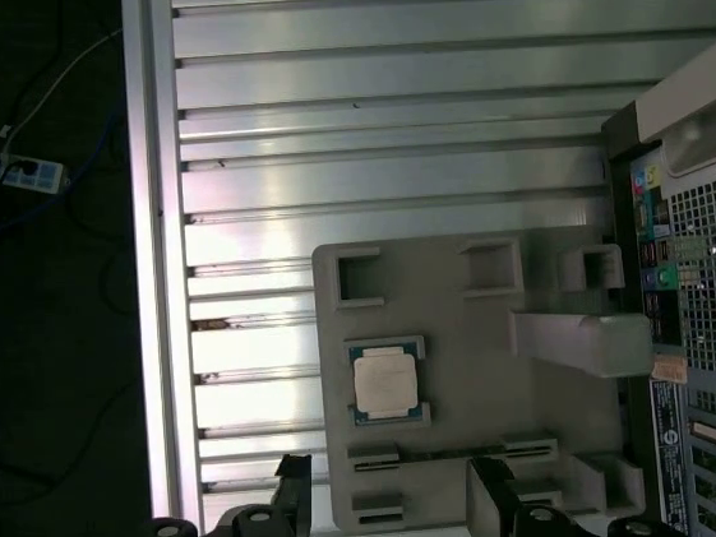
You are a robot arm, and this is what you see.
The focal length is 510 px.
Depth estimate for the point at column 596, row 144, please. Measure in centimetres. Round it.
39 cm
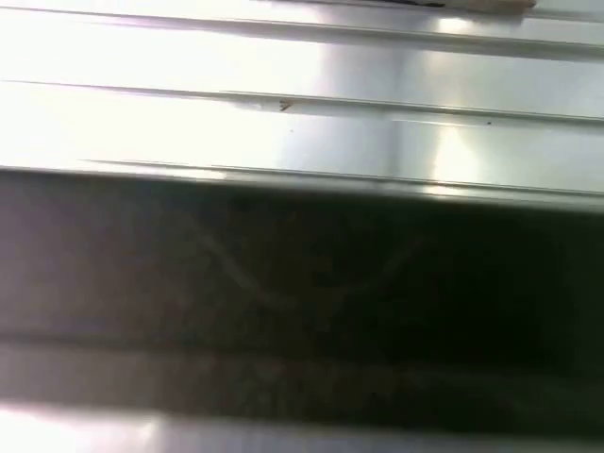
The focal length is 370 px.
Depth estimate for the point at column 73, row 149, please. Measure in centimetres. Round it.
20 cm
